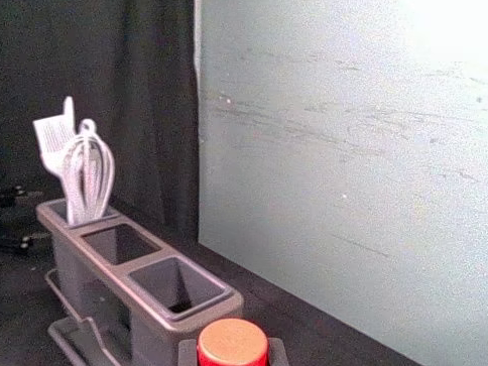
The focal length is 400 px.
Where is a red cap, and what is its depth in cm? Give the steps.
Pixel: (234, 360)
Edge pixels: (198, 362), (268, 362)
Apparent size = 268 − 198 = 70 px
True size ≈ 2.4 cm
Distance from the camera = focal length × true size / apparent size = 400 × 2.4 / 70 = 13.7 cm
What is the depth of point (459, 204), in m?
0.634
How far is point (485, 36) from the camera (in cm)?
55.3
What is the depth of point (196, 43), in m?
0.938
